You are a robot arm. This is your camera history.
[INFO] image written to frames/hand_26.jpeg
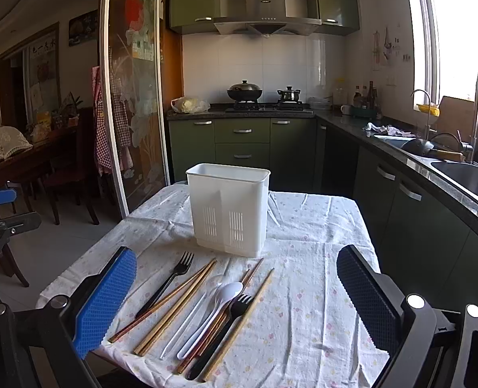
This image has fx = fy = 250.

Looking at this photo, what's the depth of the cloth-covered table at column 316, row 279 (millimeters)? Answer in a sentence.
The camera sees the cloth-covered table at column 316, row 279 at a depth of 395 mm.
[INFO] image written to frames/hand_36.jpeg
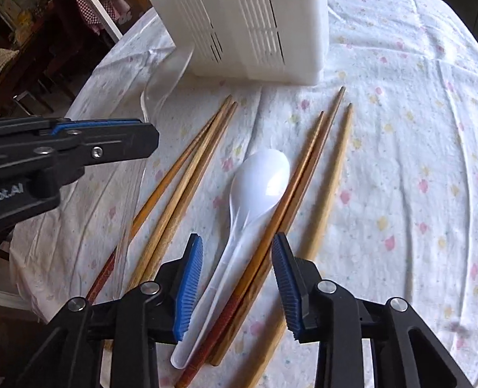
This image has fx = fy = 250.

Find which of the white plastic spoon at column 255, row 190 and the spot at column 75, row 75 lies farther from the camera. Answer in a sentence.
Of the white plastic spoon at column 255, row 190 and the spot at column 75, row 75, the more distant from the viewpoint is the spot at column 75, row 75.
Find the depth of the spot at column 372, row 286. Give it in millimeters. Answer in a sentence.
The spot at column 372, row 286 sits 124 mm from the camera.
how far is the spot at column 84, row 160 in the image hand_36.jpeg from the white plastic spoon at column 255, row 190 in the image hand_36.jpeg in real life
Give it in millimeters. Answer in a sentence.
The Euclidean distance from the white plastic spoon at column 255, row 190 in the image hand_36.jpeg to the spot at column 84, row 160 in the image hand_36.jpeg measures 111 mm.
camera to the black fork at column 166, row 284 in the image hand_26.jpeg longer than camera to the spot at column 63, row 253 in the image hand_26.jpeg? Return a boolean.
false
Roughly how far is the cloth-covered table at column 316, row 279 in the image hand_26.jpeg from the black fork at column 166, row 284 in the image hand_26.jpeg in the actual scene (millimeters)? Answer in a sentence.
The real-world distance between the cloth-covered table at column 316, row 279 in the image hand_26.jpeg and the black fork at column 166, row 284 in the image hand_26.jpeg is approximately 255 mm.
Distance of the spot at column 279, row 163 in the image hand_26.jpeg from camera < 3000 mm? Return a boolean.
true
